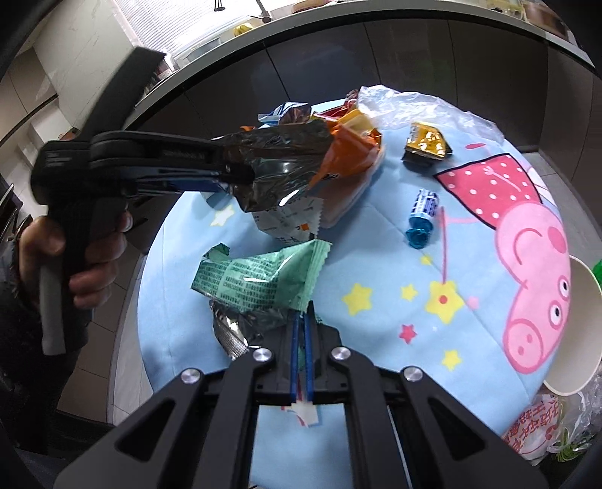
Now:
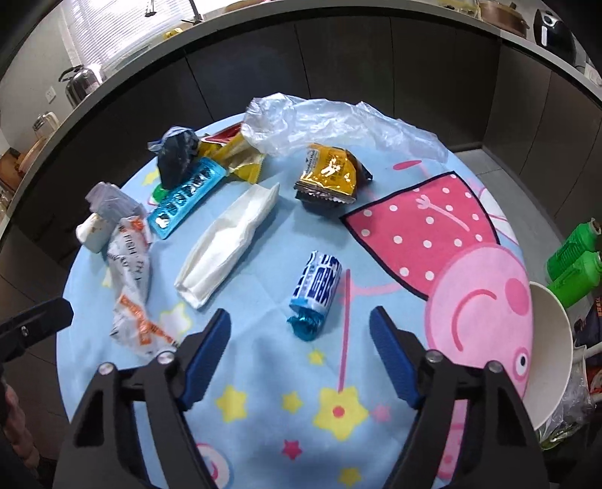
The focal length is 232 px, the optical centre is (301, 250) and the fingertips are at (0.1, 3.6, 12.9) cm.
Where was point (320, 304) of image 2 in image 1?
[431, 217]
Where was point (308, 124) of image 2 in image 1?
[409, 108]
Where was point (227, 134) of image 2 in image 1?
[331, 114]
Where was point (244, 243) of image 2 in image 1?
[367, 184]
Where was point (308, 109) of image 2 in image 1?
[406, 98]
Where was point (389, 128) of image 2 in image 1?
[463, 116]
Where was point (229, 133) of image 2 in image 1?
[334, 113]
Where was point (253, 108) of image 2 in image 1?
[364, 93]
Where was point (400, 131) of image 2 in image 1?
[471, 119]
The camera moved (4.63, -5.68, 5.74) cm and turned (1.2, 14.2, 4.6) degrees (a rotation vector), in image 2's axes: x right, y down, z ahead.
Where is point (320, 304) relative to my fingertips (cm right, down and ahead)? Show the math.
Same point in image 1: (431, 217)
Lens distortion: too large to triangulate
Estimated depth ≈ 12.3 cm
Right of the camera = (x - centre x) * depth / focal length = (320 - 301) * 12.3 / 232 = 1.0 cm
Down from the camera = (y - centre y) * depth / focal length = (304 - 250) * 12.3 / 232 = 2.9 cm
Offset = (right, down, depth) - fingertips = (1.0, 2.9, 12.3) - (0.1, 3.6, 12.9) = (0.9, -0.7, -0.6) cm
Between the fingers? yes
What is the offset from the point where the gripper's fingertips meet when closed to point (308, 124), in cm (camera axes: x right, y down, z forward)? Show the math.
Same point in image 1: (409, 108)
Lens distortion: too large to triangulate
Estimated depth ≈ 16.3 cm
Right of the camera ≈ 0.5 cm
Down from the camera ≈ -9.9 cm
Offset = (right, down, depth) - fingertips = (0.5, -9.9, 16.3) - (0.1, 3.6, 12.9) = (0.4, -13.5, 3.4) cm
Between the fingers? no
